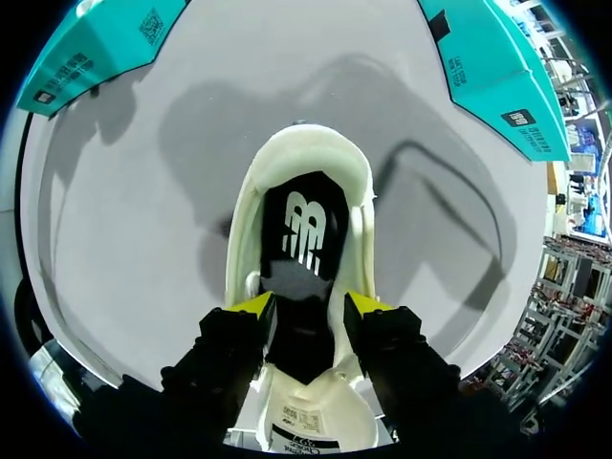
The point at (352, 63) from the point at (188, 317), distance?
(A) 633 mm
(B) 341 mm
B
From where this photo was taken, how far away is the point at (153, 223)?
(A) 164 mm
(B) 102 mm
A
which is nearer, the point at (251, 122) or the point at (387, 228)
(A) the point at (251, 122)
(B) the point at (387, 228)
A
How far is the point at (251, 122) located from the point at (153, 223)?
(A) 67 mm
(B) 143 mm
(C) 304 mm
B
depth from camera for the point at (150, 168)
(A) 232 mm
(B) 157 mm
(C) 106 mm
B
